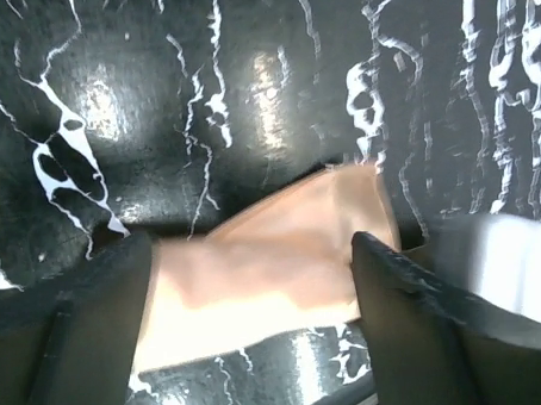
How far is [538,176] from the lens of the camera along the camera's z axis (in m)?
0.381

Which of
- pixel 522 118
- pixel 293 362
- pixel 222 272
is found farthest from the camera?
pixel 522 118

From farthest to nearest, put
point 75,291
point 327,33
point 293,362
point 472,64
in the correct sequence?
point 472,64, point 293,362, point 327,33, point 75,291

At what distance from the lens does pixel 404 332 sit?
10.0 cm

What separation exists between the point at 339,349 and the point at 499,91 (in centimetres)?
21.4

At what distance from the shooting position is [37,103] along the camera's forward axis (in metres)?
0.180

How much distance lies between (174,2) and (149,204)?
0.298ft

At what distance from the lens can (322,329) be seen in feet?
0.948

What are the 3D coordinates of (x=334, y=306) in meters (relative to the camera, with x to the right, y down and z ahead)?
(0.032, 0.053, 0.239)

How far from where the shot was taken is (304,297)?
0.766 feet

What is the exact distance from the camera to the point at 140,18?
19.3cm

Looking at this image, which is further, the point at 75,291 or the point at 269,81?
the point at 269,81

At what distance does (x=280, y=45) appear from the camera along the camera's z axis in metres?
0.232

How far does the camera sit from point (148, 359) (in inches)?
8.35

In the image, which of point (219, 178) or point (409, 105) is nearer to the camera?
point (219, 178)

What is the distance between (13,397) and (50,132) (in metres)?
0.147

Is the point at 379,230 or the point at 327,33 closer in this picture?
the point at 327,33

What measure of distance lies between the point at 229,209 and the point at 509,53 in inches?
9.42

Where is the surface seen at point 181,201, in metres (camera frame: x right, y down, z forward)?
(-0.043, 0.000, 0.222)

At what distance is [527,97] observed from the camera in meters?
0.350

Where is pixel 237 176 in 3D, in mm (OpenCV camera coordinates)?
(-17, -13, 235)

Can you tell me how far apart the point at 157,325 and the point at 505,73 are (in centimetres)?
29.2
